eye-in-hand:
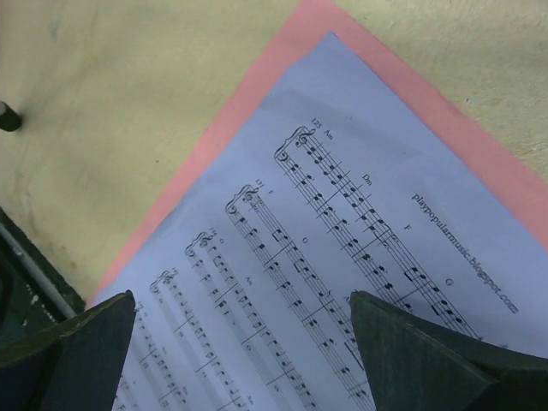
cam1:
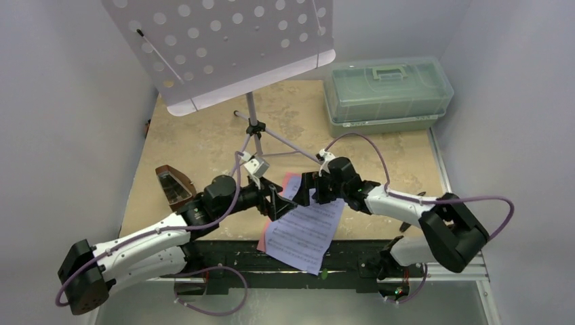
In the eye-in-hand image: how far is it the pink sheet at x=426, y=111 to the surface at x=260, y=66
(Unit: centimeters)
8.3 cm

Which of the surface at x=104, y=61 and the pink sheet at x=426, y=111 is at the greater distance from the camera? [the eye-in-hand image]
the surface at x=104, y=61

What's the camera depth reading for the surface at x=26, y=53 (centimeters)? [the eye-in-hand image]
30.4 cm

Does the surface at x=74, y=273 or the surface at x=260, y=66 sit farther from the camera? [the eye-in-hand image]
the surface at x=74, y=273

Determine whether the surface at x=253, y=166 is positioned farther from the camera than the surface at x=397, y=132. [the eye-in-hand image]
yes

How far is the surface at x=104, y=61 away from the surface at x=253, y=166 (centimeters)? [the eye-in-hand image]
14.5 cm

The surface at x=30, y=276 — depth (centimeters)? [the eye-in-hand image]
32.1 cm

